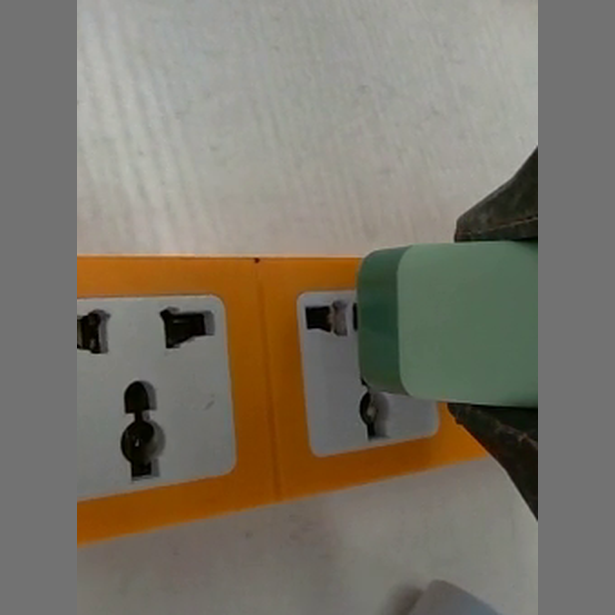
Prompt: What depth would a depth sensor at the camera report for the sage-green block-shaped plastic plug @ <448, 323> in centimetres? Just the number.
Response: 11.5

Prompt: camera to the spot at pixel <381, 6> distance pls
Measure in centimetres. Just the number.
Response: 20.8

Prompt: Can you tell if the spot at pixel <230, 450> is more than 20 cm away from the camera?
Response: no

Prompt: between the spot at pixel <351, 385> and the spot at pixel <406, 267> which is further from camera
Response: spot at pixel <351, 385>

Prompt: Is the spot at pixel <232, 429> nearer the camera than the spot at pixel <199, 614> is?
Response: yes

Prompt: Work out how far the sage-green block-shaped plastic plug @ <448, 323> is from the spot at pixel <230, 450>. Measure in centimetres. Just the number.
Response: 4.9

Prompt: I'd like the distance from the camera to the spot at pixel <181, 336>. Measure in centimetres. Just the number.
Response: 13.4

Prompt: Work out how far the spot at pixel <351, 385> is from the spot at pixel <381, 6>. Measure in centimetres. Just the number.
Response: 12.1

